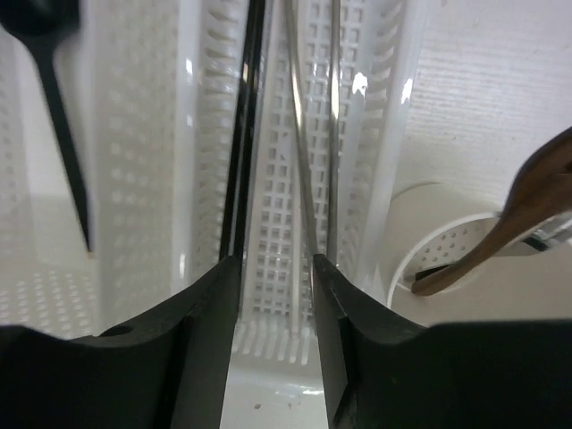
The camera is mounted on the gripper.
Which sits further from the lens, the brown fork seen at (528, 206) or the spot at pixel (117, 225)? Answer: spot at pixel (117, 225)
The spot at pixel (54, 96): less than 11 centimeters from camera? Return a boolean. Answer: False
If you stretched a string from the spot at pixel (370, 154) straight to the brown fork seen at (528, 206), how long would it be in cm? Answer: 8.5
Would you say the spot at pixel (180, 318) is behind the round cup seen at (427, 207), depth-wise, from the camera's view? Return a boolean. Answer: False
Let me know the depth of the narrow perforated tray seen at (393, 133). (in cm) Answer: 15.9
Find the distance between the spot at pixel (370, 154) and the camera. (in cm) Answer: 18.1
